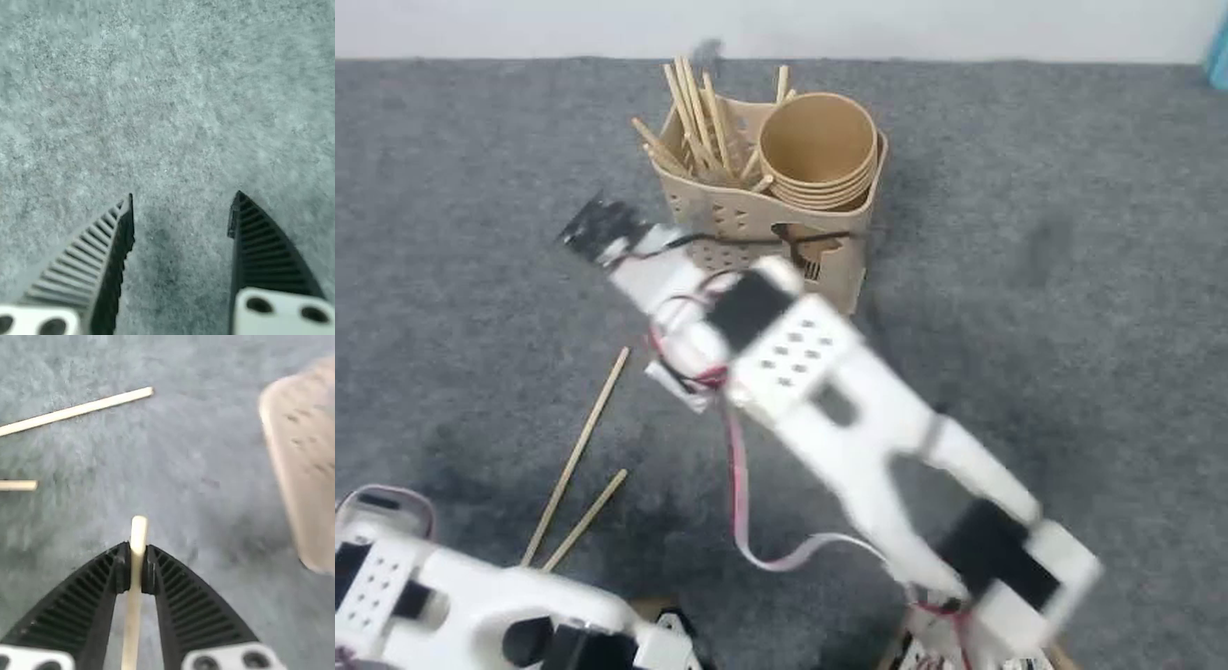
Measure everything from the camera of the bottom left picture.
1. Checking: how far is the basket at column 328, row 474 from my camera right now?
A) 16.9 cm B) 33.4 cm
A
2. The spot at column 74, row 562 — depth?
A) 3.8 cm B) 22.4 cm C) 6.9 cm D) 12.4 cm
B
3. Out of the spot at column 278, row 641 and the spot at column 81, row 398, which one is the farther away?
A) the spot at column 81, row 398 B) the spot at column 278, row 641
B
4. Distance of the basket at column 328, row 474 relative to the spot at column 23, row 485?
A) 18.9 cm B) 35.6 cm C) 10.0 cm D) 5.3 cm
A
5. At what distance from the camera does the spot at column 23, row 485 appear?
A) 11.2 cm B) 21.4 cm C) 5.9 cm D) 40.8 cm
B
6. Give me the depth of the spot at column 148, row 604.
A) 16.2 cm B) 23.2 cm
B
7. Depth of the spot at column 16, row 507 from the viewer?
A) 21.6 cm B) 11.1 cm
A
